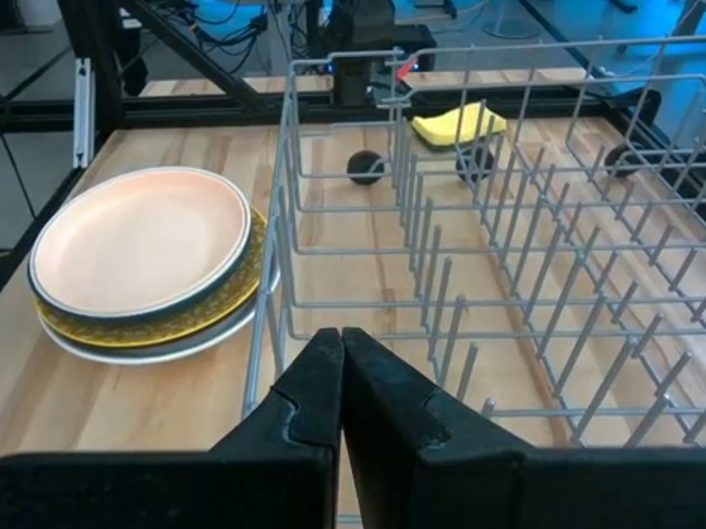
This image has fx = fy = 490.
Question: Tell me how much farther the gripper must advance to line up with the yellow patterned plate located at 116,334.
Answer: Approx. 0.235 m

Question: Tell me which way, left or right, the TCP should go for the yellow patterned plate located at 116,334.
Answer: Left

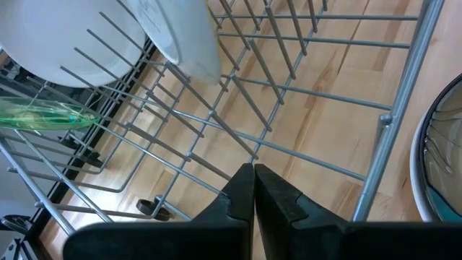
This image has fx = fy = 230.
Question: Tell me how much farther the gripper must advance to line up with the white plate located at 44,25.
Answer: Approx. 0.271 m

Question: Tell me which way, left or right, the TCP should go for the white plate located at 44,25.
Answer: Left

